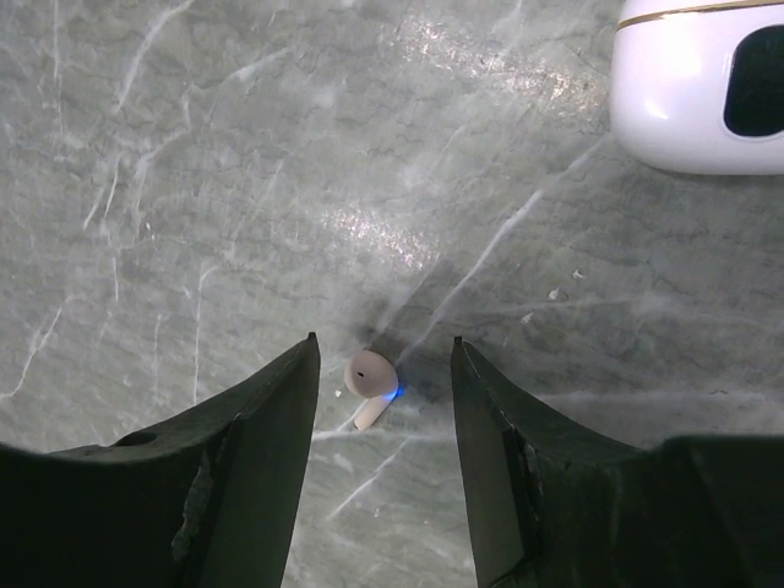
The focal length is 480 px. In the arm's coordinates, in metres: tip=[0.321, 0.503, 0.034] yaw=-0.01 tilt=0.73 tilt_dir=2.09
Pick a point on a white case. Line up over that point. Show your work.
White case: at (676, 45)
Spot straight below the gripper: (400, 338)
Error right in the picture: about 0.070 m
Error up in the picture: about 0.079 m
Picture right, in the arm's axes = (cos(yaw), sin(yaw)) = (cos(-0.01), sin(-0.01)) = (1.000, -0.010)
Picture up, in the arm's axes = (-sin(yaw), cos(yaw)) = (0.010, 1.000)
Move = error right * picture right + error up * picture up = 0.070 * (1.000, -0.010) + 0.079 * (0.010, 1.000) = (0.071, 0.078) m
New position = tip + move = (0.321, 0.503) + (0.071, 0.078) = (0.392, 0.581) m
Distance to move = sqrt(0.071^2 + 0.078^2) = 0.105 m
Lined up before moving (within 0.02 m)? 0.105 >= 0.02, so no
